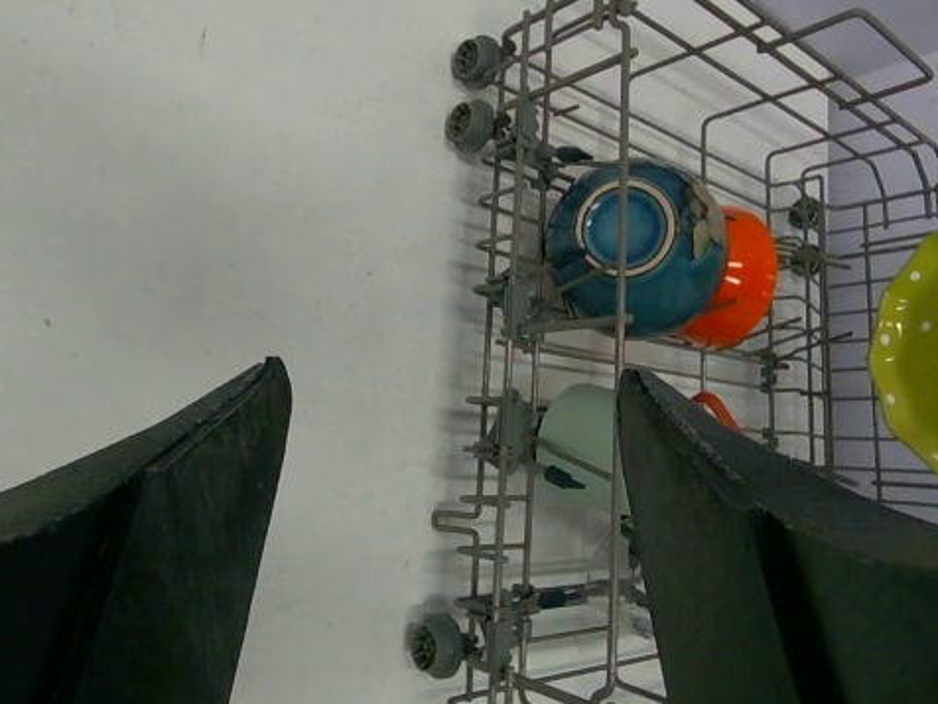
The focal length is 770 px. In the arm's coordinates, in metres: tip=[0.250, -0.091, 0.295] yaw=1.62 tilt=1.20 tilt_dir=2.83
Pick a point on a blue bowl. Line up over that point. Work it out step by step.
Blue bowl: pixel (674, 243)
Spot straight below the gripper: (62, 403)
Offset right in the picture ≈ 0.289 m
Offset up in the picture ≈ 0.100 m
Picture right, in the arm's axes = (cos(yaw), sin(yaw)) = (cos(1.62), sin(1.62)) = (-0.049, 0.999)
Picture up, in the arm's axes = (-sin(yaw), cos(yaw)) = (-0.999, -0.049)
Move = offset right × picture right + offset up × picture up = 0.289 × (-0.049, 0.999) + 0.100 × (-0.999, -0.049) = (-0.114, 0.284) m
New position = tip + move = (0.250, -0.091) + (-0.114, 0.284) = (0.136, 0.193) m
Distance to move = √((-0.114)² + 0.284²) = 0.306 m
Lined up to begin with (within 0.02 m)? 0.306 ≥ 0.02, so no
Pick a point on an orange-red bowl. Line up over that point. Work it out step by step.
Orange-red bowl: pixel (745, 294)
Spot straight below the gripper: (62, 403)
Offset right in the picture ≈ 0.400 m
Offset up in the picture ≈ 0.084 m
Picture right, in the arm's axes = (cos(yaw), sin(yaw)) = (cos(1.62), sin(1.62)) = (-0.049, 0.999)
Picture up, in the arm's axes = (-sin(yaw), cos(yaw)) = (-0.999, -0.049)
Move = offset right × picture right + offset up × picture up = 0.400 × (-0.049, 0.999) + 0.084 × (-0.999, -0.049) = (-0.104, 0.395) m
New position = tip + move = (0.250, -0.091) + (-0.104, 0.395) = (0.146, 0.304) m
Distance to move = √((-0.104)² + 0.395²) = 0.408 m
Lined up to begin with (within 0.02 m)? 0.408 ≥ 0.02, so no
